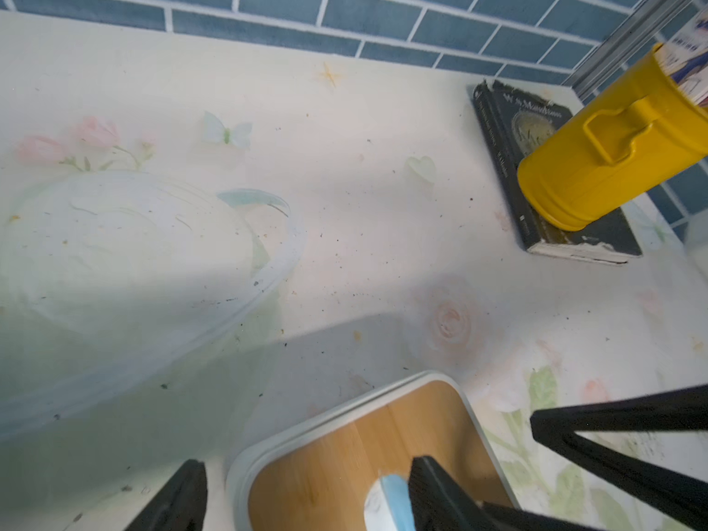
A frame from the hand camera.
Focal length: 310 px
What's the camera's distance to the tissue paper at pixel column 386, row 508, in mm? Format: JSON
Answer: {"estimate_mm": 126}
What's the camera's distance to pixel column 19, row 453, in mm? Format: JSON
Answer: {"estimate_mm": 120}
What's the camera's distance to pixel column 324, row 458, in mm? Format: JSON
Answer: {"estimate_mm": 123}
